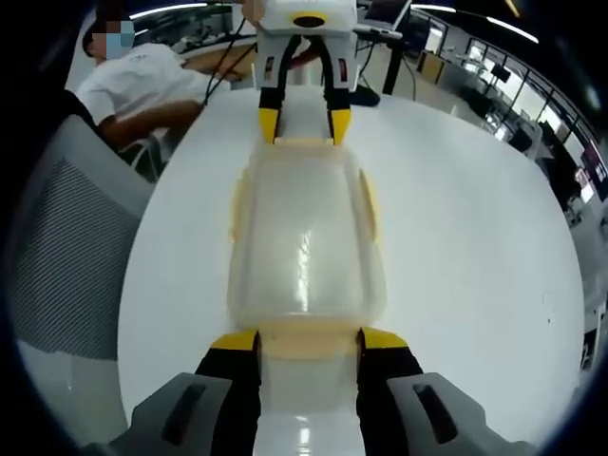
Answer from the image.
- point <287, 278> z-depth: 13.5cm
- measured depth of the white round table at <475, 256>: 16.7cm
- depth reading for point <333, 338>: 11.4cm
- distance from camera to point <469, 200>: 20.5cm
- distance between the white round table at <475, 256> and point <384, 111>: 28.1cm
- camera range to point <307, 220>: 15.6cm
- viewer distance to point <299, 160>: 20.7cm
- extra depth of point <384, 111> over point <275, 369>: 17.3cm
